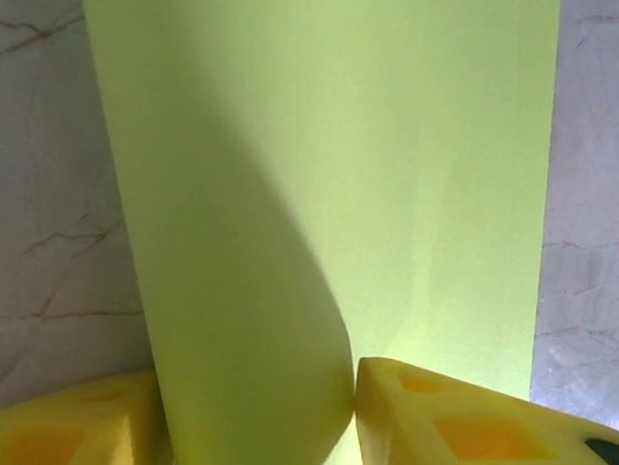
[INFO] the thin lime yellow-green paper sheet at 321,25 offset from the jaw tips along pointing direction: 1.6 cm
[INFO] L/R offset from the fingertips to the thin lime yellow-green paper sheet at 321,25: 0.9 cm right
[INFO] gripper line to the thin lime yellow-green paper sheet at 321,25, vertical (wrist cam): 5.8 cm up
